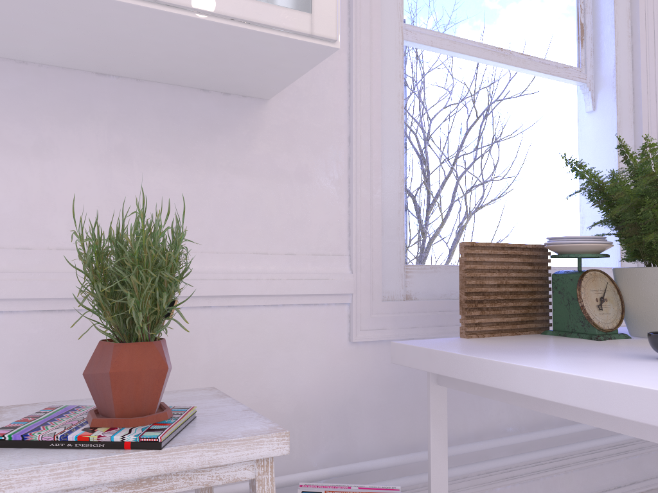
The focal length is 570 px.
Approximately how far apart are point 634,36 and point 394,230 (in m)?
1.43

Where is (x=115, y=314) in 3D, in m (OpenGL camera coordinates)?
(-0.32, -0.10, -0.86)

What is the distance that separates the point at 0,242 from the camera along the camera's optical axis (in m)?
1.20

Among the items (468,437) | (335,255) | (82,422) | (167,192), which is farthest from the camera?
(468,437)

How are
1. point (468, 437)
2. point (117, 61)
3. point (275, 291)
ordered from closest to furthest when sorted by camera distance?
1. point (117, 61)
2. point (275, 291)
3. point (468, 437)

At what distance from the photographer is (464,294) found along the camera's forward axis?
1394mm

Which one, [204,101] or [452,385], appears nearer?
[452,385]

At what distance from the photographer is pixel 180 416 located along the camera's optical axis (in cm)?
88

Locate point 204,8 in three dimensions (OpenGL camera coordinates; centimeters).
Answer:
(-22, 43, -102)

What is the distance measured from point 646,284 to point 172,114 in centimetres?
122

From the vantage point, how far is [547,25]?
2.24m

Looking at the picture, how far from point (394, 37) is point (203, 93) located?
0.66 meters

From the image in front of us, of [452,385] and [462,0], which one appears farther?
[462,0]

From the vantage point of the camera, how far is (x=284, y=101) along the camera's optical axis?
1527 mm

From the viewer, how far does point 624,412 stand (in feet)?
2.64

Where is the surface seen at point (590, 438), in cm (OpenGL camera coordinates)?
(93, -68, -203)

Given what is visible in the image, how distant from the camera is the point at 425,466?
66.5 inches

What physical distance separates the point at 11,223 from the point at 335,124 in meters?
0.84

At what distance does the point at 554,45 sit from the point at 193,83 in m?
1.56

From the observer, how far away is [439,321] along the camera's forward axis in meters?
1.73

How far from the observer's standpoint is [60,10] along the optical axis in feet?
3.28

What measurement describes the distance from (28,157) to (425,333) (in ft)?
3.73
